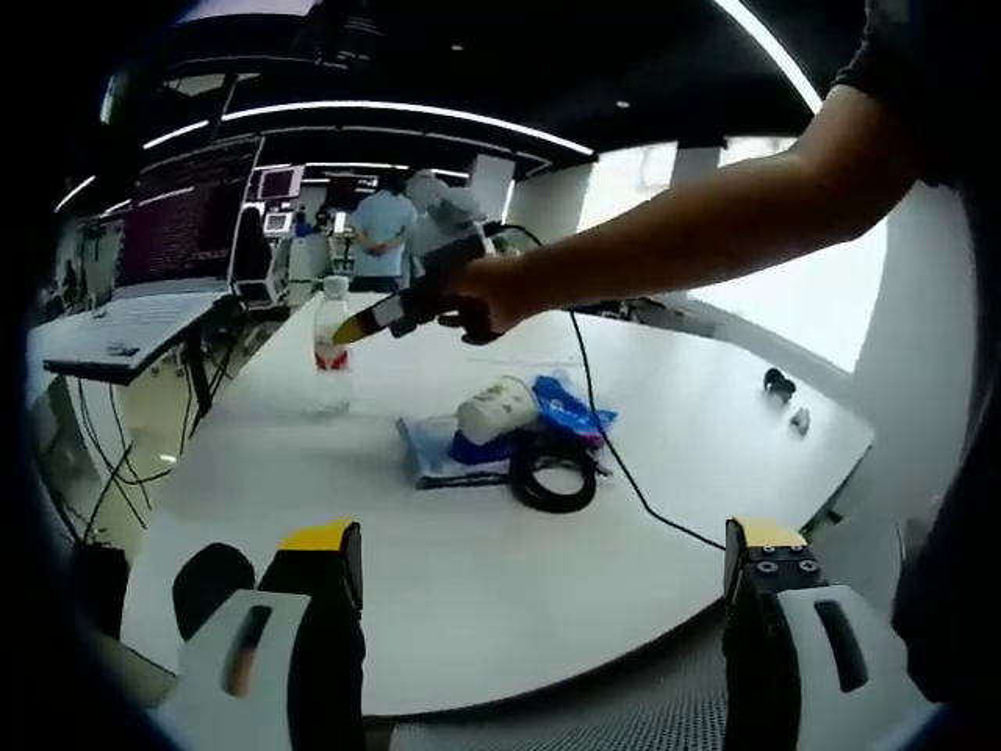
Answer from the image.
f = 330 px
In a horizontally flipped copy of this photo, which side of the paper cup would the bottle near 335,390 be on: left or right? -> right
If someone behind the camera can't find the bottle near 335,390, should I say check to the left or right of the paper cup? -> left
